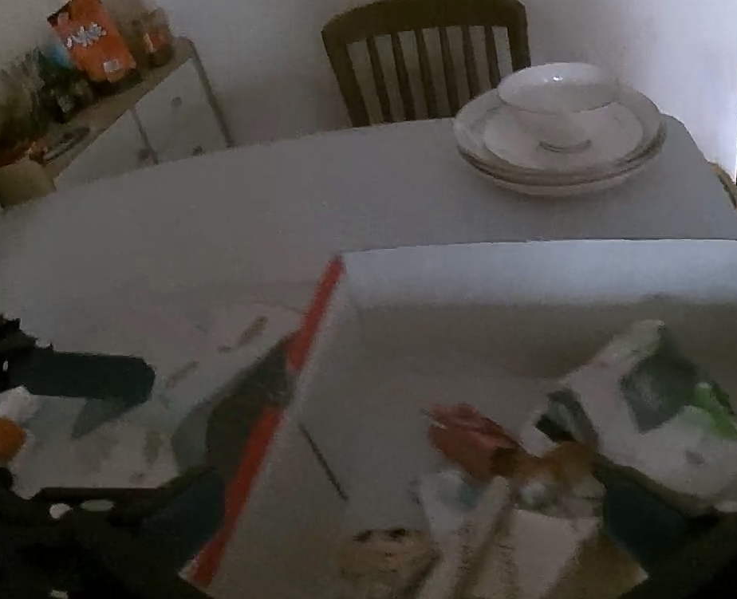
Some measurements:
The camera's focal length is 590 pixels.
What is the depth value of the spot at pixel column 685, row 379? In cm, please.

25.2 cm.

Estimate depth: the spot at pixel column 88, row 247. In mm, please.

725 mm.

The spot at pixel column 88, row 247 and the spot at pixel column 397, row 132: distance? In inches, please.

16.8 in.

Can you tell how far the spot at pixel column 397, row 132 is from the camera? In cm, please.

70.9 cm.

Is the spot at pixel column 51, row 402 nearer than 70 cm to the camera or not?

Yes.

